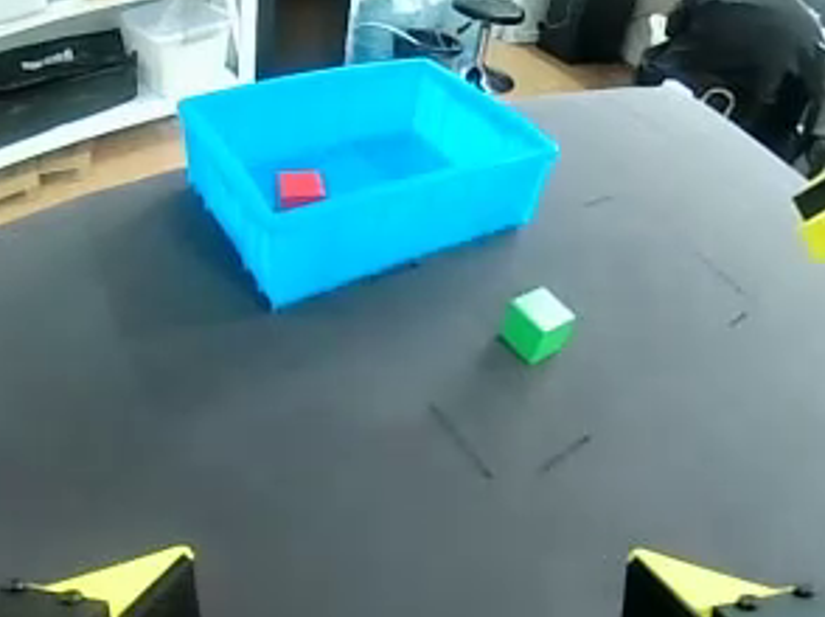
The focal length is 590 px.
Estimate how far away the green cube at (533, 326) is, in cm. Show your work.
Actual size ≈ 4.2 cm
Edges: (510, 350), (560, 300)
Apparent size = √((560 - 510)² + (350 - 300)²) = 71 px
Depth = focal length · actual size / apparent size = 590 · 4.2 / 71 = 34.9 cm
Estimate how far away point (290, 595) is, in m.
0.241
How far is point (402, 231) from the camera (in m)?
0.368
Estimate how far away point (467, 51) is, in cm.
226.5
